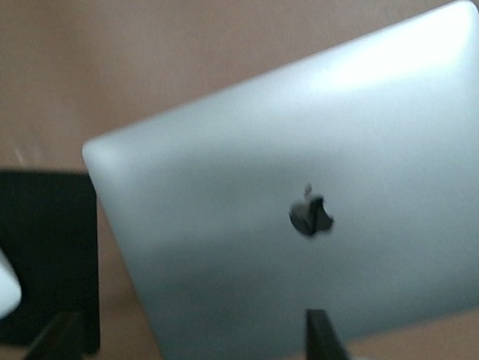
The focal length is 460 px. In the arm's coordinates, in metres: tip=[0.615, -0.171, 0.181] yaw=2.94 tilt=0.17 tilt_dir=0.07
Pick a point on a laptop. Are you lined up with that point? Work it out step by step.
Laptop: at (354, 184)
Where the gripper would land: (251, 205)
Error right in the image ≈ 0.075 m
Error up in the image ≈ 0.016 m
Image right, in the arm's axes = (cos(yaw), sin(yaw)) = (cos(2.94), sin(2.94)) = (-0.980, 0.200)
Image up, in the arm's axes = (-sin(yaw), cos(yaw)) = (-0.200, -0.980)
Move = error right × image right + error up × image up = 0.075 × (-0.980, 0.200) + 0.016 × (-0.200, -0.980) = (-0.077, -0.001) m
Goal = tip + move = (0.615, -0.171) + (-0.077, -0.001) = (0.538, -0.172) m
Distance to move = √((-0.077)² + (-0.001)²) = 0.077 m
Lined up (within 0.02 m)? 0.077 ≥ 0.02, so no
